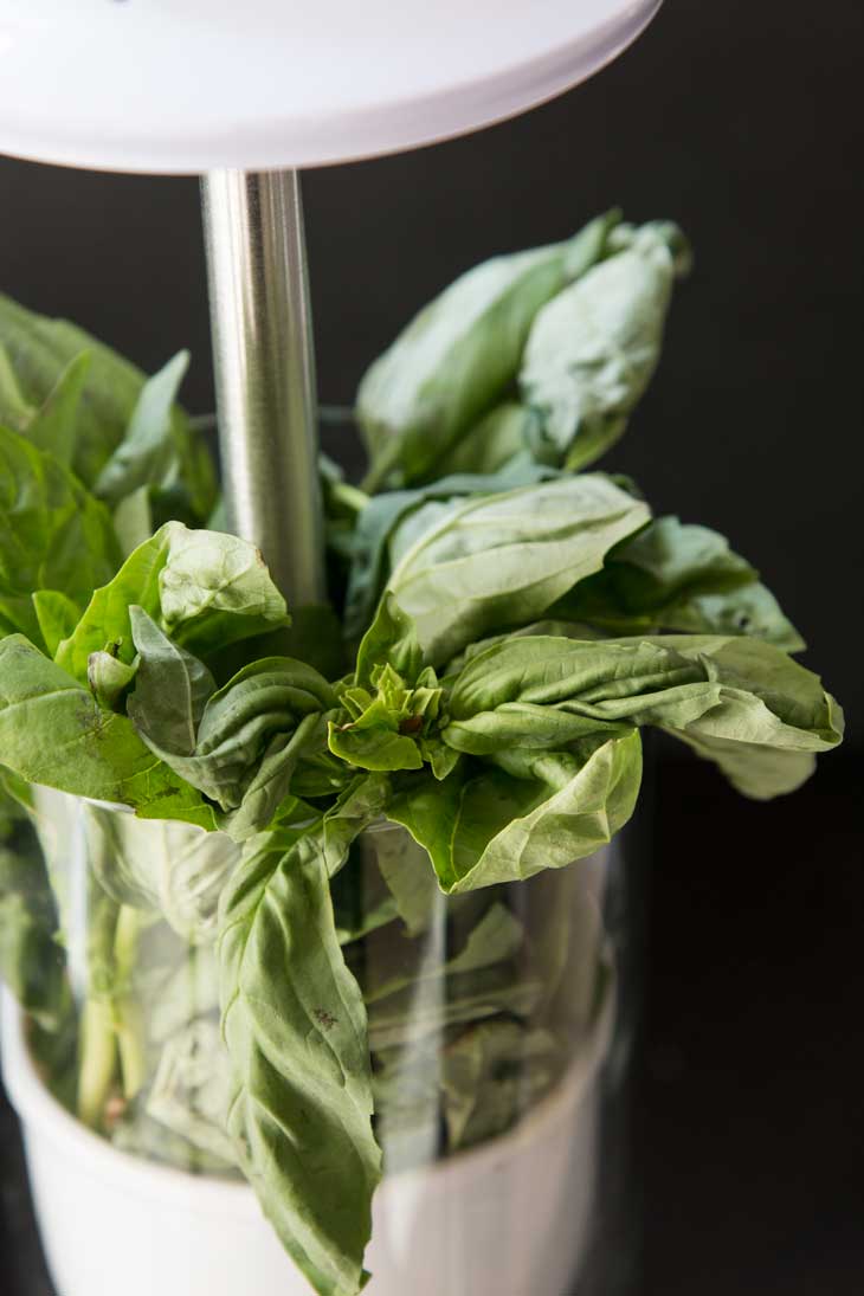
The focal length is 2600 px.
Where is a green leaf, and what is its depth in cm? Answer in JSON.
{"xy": [649, 694], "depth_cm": 45.5}
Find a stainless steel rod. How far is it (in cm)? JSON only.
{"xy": [264, 373], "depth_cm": 50.4}
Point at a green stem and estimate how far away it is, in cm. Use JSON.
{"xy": [129, 1004], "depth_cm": 52.7}
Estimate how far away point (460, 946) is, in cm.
51.9
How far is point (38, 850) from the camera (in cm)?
52.8
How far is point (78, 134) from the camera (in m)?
0.395
